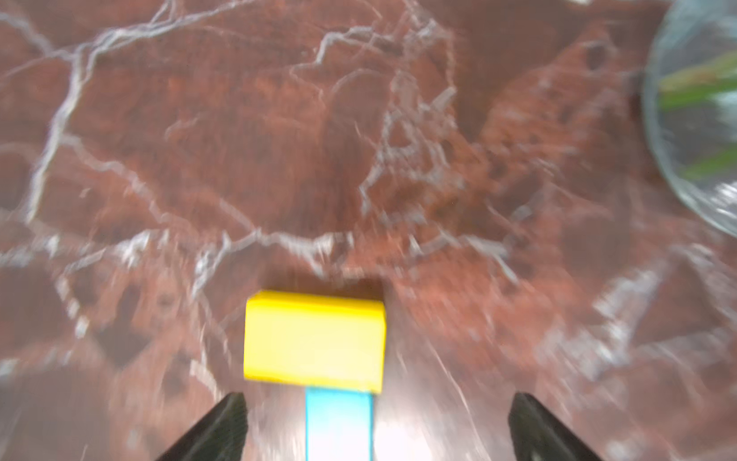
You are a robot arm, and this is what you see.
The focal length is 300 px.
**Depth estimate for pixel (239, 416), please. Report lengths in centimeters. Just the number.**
9.1

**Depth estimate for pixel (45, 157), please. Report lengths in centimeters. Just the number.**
15.2

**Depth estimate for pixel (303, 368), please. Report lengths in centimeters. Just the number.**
13.1

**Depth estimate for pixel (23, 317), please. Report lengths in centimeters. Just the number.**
15.7

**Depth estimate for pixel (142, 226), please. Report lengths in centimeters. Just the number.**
15.0

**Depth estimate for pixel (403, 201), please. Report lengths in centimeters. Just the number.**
14.0

